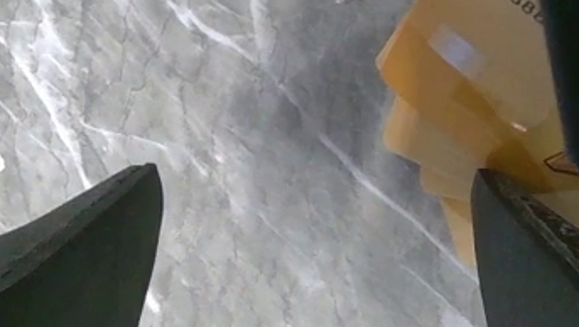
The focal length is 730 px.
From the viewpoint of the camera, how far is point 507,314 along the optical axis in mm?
120

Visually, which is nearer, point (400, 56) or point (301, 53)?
point (400, 56)

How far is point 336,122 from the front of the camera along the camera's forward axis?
0.166 meters

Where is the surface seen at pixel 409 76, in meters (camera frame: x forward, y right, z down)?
(0.143, 0.024, -0.017)

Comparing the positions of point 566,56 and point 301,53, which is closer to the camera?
point 566,56

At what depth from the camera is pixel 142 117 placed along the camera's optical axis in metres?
0.193

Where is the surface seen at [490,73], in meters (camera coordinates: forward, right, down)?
(0.133, 0.038, -0.017)

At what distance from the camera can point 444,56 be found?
0.446 feet

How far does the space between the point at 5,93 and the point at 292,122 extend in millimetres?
93

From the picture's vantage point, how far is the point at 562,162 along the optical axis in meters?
0.135

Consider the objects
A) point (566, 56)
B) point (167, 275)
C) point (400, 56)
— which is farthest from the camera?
point (167, 275)

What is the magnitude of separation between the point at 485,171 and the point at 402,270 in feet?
0.127

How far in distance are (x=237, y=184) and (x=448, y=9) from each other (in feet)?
0.250

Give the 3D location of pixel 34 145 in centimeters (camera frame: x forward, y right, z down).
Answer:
(21.5, -7.3, -0.6)

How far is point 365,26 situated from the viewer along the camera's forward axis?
155mm

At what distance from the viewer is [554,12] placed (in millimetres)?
63

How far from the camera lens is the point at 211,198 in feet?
0.625

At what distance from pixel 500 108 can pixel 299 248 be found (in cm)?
6.7

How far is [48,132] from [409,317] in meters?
0.113

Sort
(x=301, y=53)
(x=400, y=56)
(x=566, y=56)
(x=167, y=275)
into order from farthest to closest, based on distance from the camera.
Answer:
(x=167, y=275), (x=301, y=53), (x=400, y=56), (x=566, y=56)

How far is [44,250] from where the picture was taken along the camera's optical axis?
101 mm

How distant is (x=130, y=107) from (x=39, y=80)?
0.032 m

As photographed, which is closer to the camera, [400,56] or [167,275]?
[400,56]
